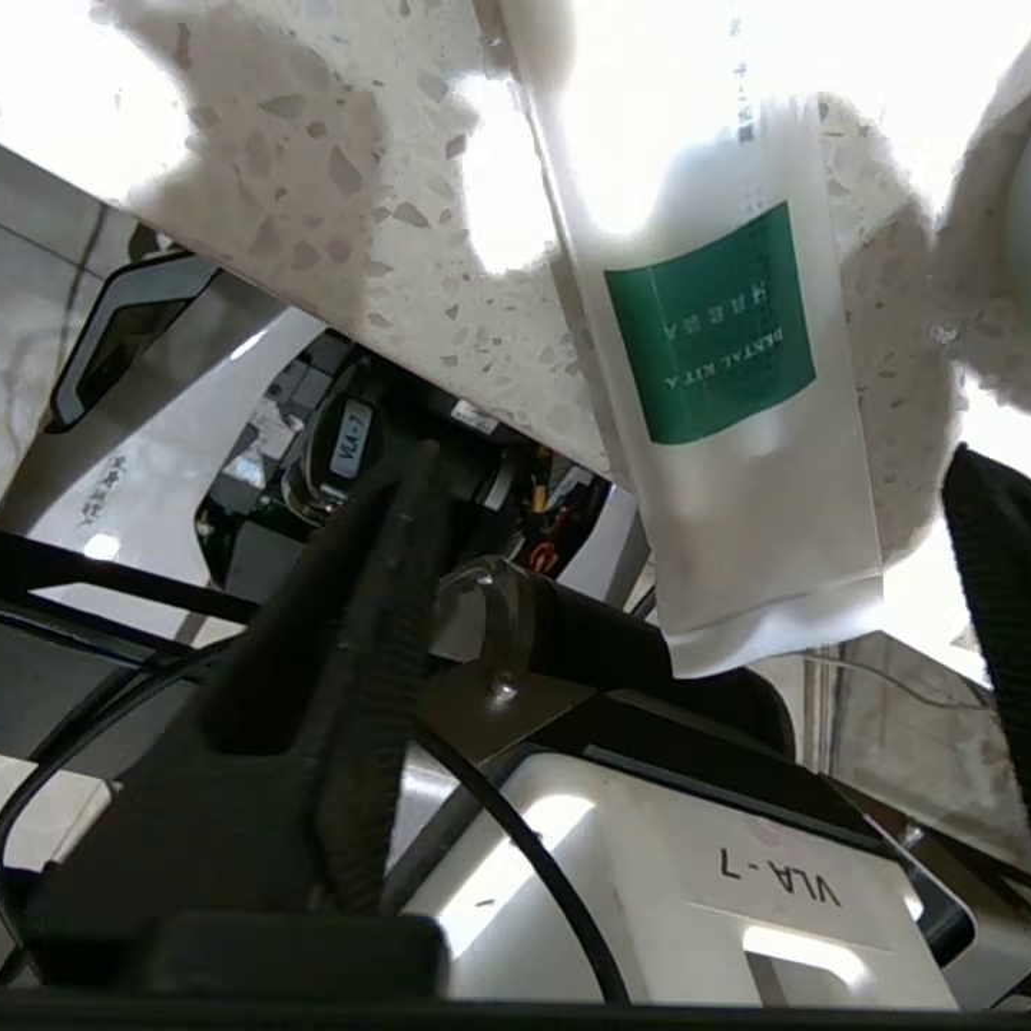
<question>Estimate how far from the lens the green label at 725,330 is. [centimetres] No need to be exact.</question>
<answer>From where the picture was taken, the green label at 725,330 is about 13 cm away.</answer>
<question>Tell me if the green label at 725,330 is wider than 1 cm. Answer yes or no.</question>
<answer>yes</answer>
